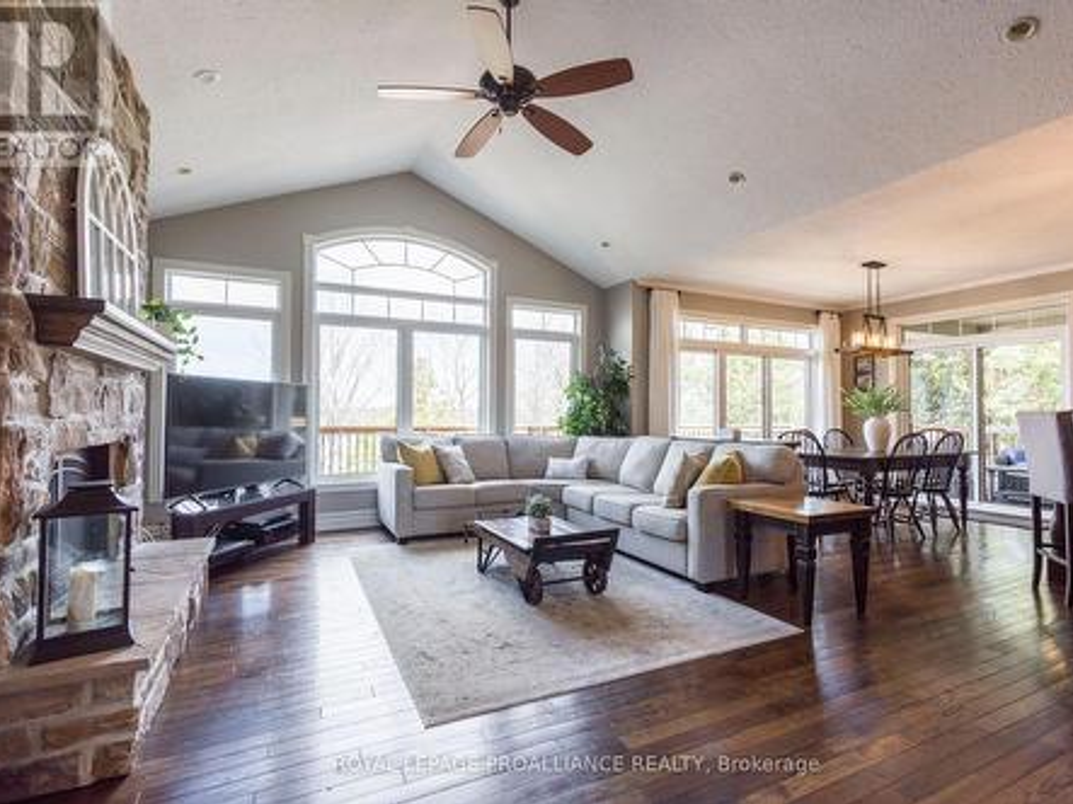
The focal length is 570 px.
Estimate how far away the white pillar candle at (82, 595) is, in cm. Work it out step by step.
Edges: (87, 561), (78, 628)
Physical size: about 22.8 cm
Size in pixels = sqrt((87 - 78)^2 + (628 - 561)^2) = 68 px
Distance from the camera = focal length * physical size / size in pixels = 570 * 22.8 / 68 = 191.1 cm
